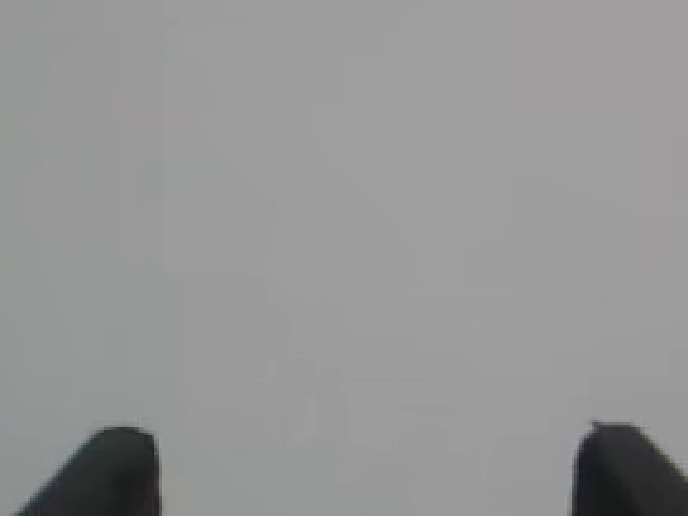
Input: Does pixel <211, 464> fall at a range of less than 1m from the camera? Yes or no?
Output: yes
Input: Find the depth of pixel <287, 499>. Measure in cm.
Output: Its depth is about 60.6cm.
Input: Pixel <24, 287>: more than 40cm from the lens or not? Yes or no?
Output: yes
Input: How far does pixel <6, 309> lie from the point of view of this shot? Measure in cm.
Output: It's roughly 59.2cm from the lens.
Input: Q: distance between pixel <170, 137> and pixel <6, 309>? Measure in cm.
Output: It's about 12.2cm.
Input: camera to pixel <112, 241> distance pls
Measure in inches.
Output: 24.2in or so.
